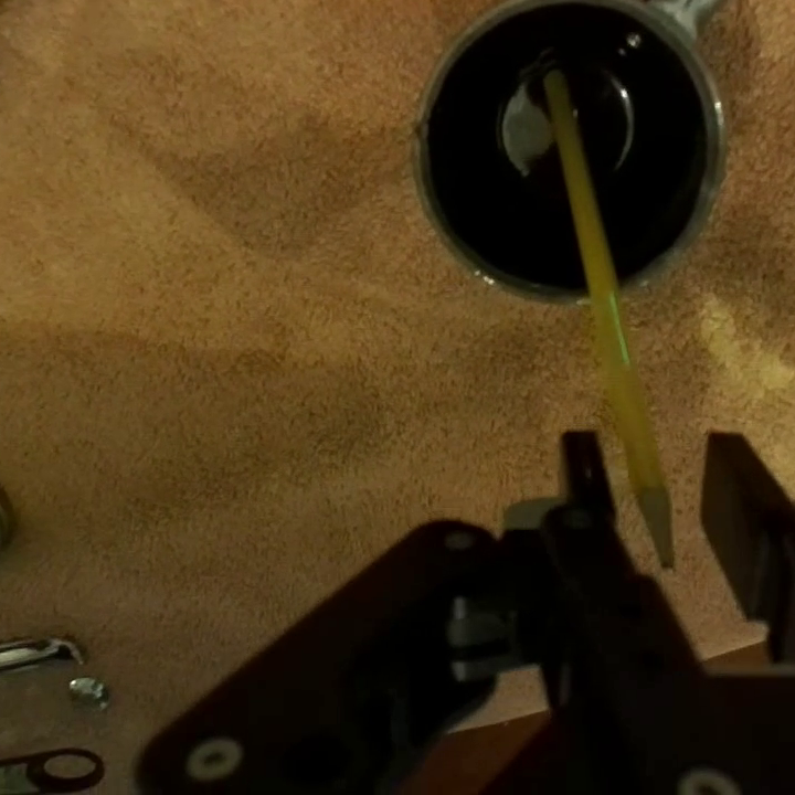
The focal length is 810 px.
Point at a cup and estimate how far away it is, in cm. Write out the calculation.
Position in the image: (615, 42)
Endpoints: (416, 150), (723, 150)
Size in the image = 723 - 416 = 307 px
True size ≈ 7.4 cm
Distance = focal length * true size / size in the image = 810 * 7.4 / 307 = 19.5 cm
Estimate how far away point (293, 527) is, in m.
0.339
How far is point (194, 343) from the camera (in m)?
0.311
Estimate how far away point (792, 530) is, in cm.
12.7
